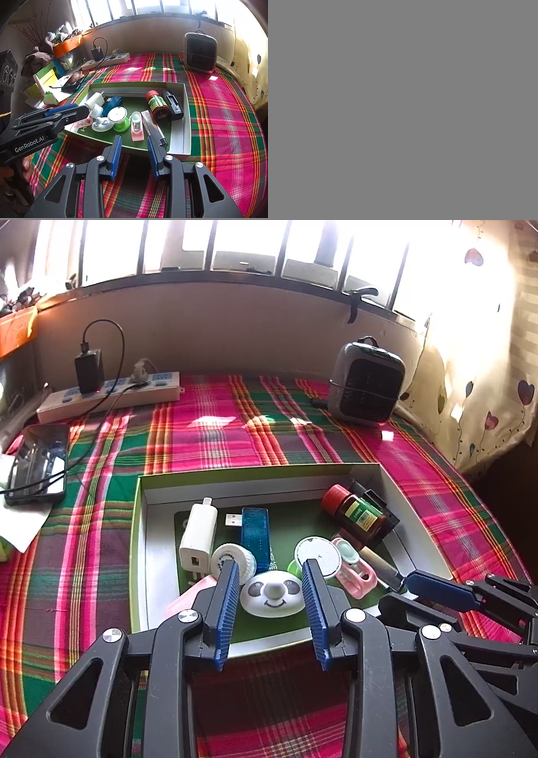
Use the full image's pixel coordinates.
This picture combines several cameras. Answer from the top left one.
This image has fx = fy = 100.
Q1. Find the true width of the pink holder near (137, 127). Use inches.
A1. 0.7 in

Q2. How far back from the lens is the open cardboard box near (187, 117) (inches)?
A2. 5.9 in

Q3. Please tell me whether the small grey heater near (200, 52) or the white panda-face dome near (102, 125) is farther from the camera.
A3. The small grey heater

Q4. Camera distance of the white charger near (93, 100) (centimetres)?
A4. 21.2 cm

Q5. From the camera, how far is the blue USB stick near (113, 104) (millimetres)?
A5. 216 mm

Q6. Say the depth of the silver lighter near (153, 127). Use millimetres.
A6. 165 mm

